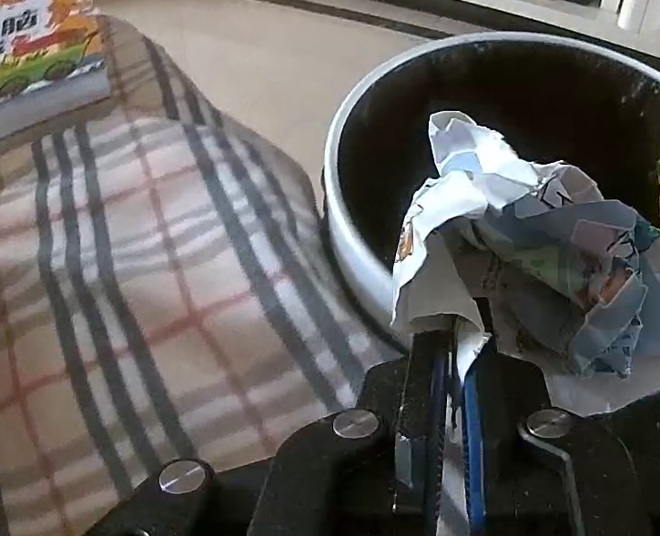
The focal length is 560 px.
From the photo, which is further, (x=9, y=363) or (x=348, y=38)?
(x=348, y=38)

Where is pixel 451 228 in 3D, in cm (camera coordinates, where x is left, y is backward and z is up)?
(-2.5, -11.3, 0.8)

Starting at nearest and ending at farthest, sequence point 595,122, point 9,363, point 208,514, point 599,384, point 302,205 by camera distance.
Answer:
point 208,514
point 599,384
point 9,363
point 302,205
point 595,122

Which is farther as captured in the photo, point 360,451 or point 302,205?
point 302,205

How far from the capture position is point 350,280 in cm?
20.6

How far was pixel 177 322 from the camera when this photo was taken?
0.192 metres

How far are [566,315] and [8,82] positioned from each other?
301mm

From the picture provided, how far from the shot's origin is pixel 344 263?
0.205 metres

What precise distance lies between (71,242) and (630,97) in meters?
0.286

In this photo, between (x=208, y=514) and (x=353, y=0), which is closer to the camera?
(x=208, y=514)

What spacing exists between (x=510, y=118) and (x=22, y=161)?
264mm

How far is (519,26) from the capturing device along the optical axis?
1.188 m

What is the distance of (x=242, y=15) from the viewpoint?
1322mm

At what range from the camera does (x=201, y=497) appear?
73 millimetres

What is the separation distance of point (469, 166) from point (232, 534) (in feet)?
0.292

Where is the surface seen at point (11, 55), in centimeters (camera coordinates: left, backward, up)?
(20.0, -28.5, 11.5)

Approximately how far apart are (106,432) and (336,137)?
14.5 cm

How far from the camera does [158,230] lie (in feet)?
0.716

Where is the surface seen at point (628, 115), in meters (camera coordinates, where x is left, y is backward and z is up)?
(-0.162, -0.269, 0.081)

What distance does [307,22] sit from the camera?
128.8cm

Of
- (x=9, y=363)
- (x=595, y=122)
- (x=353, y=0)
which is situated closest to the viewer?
(x=9, y=363)

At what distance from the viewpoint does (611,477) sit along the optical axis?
6.5 centimetres
